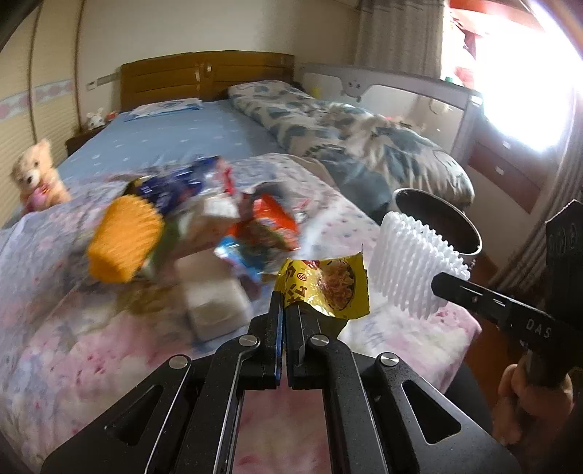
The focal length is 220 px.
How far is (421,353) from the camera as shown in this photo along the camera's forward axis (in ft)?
0.544

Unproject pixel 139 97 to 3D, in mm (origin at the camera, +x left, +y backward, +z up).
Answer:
(1375, -1539, 1379)

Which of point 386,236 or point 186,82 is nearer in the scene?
point 386,236

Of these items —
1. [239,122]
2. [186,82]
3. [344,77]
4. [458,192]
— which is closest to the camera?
[458,192]

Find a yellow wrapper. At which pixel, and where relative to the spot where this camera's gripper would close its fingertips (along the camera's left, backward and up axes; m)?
(328, 288), offset (-0.026, 0.012, 0.008)

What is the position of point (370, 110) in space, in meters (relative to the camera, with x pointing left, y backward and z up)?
(-0.563, -1.165, 0.810)

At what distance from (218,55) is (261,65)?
0.450 m

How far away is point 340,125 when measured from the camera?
0.772 metres

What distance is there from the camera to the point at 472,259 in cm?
26.7

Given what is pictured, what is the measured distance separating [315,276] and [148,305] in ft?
0.554

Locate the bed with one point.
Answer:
(91,346)

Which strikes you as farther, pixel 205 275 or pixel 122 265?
pixel 205 275

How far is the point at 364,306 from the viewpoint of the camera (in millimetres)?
111

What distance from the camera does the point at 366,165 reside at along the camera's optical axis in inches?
18.67

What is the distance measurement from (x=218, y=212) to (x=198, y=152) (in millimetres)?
628

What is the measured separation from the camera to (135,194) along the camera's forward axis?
0.191 meters

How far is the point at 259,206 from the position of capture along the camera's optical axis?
22.3 cm

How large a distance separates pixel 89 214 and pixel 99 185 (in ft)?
0.924

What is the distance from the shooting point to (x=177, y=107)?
1487mm
